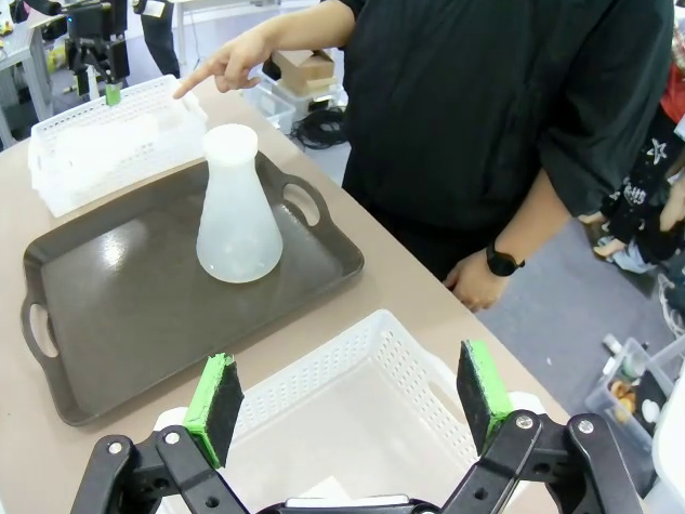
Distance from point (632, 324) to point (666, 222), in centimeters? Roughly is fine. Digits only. 51
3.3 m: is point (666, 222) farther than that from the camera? No.
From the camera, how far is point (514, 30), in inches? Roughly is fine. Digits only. 14
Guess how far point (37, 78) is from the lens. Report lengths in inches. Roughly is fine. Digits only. 64
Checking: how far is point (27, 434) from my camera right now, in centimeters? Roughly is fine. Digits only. 30
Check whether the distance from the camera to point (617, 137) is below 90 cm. Yes.
